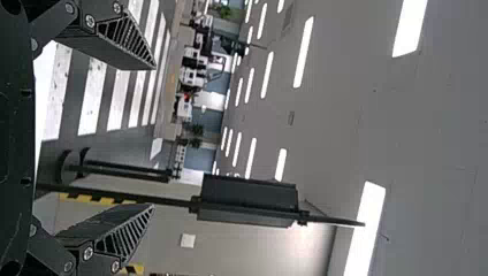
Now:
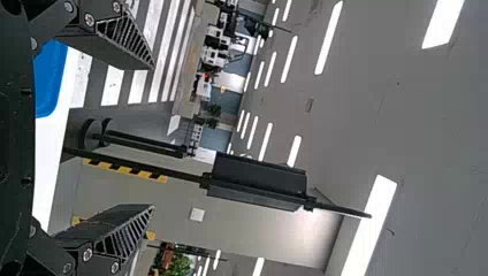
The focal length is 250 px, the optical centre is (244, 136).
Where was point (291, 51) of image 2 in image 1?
[268, 66]
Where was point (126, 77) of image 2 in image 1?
[103, 104]
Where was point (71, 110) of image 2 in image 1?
[45, 143]
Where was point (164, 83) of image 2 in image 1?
[143, 106]
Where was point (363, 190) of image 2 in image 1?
[353, 198]
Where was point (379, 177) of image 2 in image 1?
[367, 184]
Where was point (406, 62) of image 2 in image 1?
[380, 71]
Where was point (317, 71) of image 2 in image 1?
[295, 85]
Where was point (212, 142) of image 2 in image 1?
[196, 162]
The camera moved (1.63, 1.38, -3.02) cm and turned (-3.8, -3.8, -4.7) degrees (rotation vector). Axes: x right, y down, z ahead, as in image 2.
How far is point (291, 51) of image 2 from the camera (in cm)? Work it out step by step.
Match in image 1: (268, 66)
Lens distortion: small
Without the rotation = (268, 66) rotated by (3.8, 3.8, 4.7) degrees = (292, 50)
Shift in x = 292 - 291 = 1 px, too small to triangulate
Depth: about 619.1 cm
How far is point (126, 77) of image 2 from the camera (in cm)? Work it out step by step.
Match in image 1: (103, 104)
Lens distortion: small
Without the rotation = (103, 104) rotated by (3.8, 3.8, 4.7) degrees = (126, 78)
Shift in y = 78 - 77 = 1 px, too small to triangulate
Depth: about 275.5 cm
